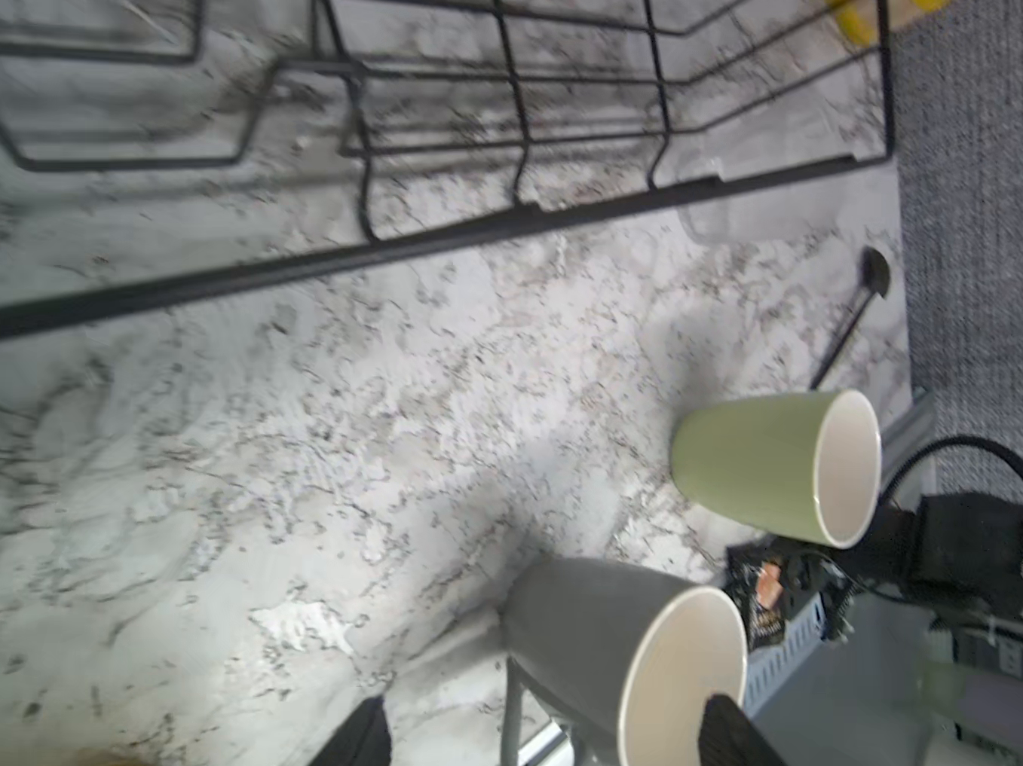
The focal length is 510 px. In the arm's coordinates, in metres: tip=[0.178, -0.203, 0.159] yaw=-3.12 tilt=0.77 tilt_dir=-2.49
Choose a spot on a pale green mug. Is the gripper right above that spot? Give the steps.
Pale green mug: pixel (773, 460)
Where the gripper would land: (318, 552)
Error right in the image: about 0.214 m
Error up in the image: about 0.029 m
Image right, in the arm's axes = (cos(yaw), sin(yaw)) = (cos(-3.12), sin(-3.12)) = (-1.000, -0.022)
Image up, in the arm's axes = (-sin(yaw), cos(yaw)) = (0.022, -1.000)
Move = error right * image right + error up * image up = 0.214 * (-1.000, -0.022) + 0.029 * (0.022, -1.000) = (-0.213, -0.034) m
Goal = tip + move = (0.178, -0.203) + (-0.213, -0.034) = (-0.035, -0.237) m
Length of the move = sqrt((-0.213)^2 + (-0.034)^2) = 0.216 m
Lined up (within 0.02 m)? 0.216 >= 0.02, so no
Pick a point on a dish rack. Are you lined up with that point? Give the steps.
Dish rack: pixel (546, 118)
Where the gripper would land: (318, 552)
Error right in the image: about 0.115 m
Error up in the image: about 0.199 m
Image right, in the arm's axes = (cos(yaw), sin(yaw)) = (cos(-3.12), sin(-3.12)) = (-1.000, -0.022)
Image up, in the arm's axes = (-sin(yaw), cos(yaw)) = (0.022, -1.000)
Move = error right * image right + error up * image up = 0.115 * (-1.000, -0.022) + 0.199 * (0.022, -1.000) = (-0.111, -0.202) m
Goal = tip + move = (0.178, -0.203) + (-0.111, -0.202) = (0.067, -0.405) m
Length of the move = sqrt((-0.111)^2 + (-0.202)^2) = 0.230 m
Lined up (within 0.02 m)? 0.230 >= 0.02, so no
